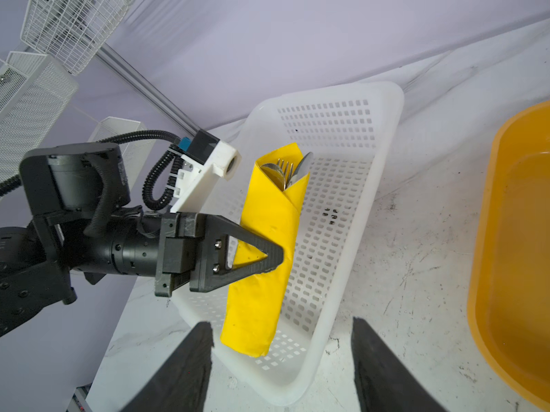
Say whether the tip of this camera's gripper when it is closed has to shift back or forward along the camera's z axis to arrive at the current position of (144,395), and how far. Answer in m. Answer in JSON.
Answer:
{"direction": "back", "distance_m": 0.034}

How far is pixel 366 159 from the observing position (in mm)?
372

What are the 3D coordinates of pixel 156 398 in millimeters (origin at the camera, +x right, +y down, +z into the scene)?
(-30, 46, 61)

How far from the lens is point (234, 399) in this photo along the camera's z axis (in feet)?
1.12

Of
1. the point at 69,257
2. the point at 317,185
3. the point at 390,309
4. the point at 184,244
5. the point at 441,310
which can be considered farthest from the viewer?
the point at 317,185

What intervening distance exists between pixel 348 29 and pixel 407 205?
317mm

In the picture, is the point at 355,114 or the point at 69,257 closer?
the point at 69,257

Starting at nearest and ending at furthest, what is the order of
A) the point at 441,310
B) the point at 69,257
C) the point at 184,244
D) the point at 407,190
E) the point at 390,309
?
the point at 184,244 → the point at 69,257 → the point at 441,310 → the point at 390,309 → the point at 407,190

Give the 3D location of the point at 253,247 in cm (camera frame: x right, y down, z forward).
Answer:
(-2.2, 3.9, 23.5)

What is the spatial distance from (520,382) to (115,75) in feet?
2.92

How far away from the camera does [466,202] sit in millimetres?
274

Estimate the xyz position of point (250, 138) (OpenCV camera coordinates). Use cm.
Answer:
(-4.4, -11.6, 42.1)

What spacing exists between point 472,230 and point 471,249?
0.069 ft

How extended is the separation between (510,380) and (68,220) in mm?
355

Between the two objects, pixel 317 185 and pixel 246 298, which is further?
pixel 317 185

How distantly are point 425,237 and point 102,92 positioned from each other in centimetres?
78.3

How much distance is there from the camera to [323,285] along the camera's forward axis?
1.088 ft

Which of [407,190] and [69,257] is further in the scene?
[407,190]

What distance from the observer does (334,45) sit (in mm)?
440

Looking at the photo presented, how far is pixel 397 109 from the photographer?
0.835 feet

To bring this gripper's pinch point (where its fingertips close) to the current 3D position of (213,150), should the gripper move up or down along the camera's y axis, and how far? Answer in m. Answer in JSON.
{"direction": "up", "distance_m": 0.101}

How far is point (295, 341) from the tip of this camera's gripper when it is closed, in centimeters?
25.6

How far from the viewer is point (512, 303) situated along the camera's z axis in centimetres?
21.9

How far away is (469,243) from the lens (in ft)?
0.84

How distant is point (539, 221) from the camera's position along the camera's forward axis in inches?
9.02

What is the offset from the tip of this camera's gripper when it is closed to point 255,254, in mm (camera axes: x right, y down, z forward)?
(-19, -2, 139)

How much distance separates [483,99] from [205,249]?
1.314 ft
